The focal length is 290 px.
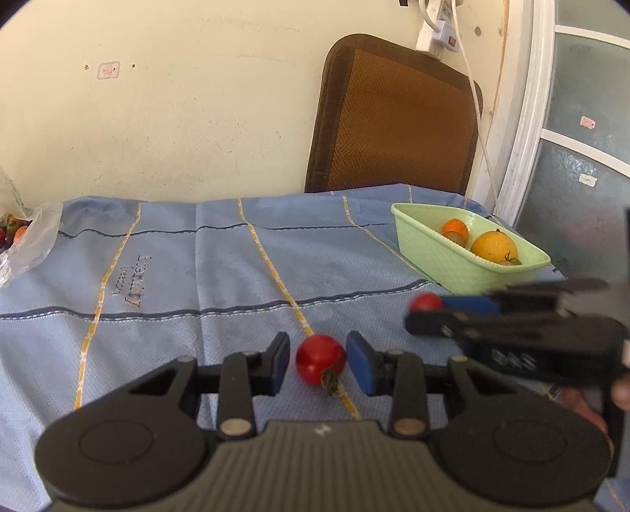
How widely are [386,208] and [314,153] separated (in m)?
0.14

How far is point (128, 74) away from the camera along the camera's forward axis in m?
0.27

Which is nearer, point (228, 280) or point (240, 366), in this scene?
point (240, 366)

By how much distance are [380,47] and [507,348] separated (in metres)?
0.45

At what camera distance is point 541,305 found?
160 mm

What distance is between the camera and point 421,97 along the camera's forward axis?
431mm

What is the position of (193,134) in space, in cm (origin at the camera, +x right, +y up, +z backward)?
(-18.4, 19.6, -35.9)

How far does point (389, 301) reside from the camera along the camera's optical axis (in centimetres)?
25.1

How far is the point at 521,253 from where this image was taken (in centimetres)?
33.3

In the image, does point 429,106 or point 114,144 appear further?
point 429,106

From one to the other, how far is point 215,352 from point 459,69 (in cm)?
63.8

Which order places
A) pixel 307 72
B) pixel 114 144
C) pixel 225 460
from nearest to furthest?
pixel 225 460
pixel 114 144
pixel 307 72

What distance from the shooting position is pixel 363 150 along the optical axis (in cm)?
45.2

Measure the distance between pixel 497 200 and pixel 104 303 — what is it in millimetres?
731

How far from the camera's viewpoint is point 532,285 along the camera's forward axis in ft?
0.58

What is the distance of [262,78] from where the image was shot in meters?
0.35

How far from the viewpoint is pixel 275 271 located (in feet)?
0.88

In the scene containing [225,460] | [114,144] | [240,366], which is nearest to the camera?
[225,460]

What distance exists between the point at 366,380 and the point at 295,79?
1.391 ft

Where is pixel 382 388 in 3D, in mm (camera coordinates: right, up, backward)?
(22, -43, -100)

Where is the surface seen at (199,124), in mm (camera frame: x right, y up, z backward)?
(-174, 209, -355)

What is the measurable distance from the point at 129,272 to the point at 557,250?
714mm

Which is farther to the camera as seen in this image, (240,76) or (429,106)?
(429,106)
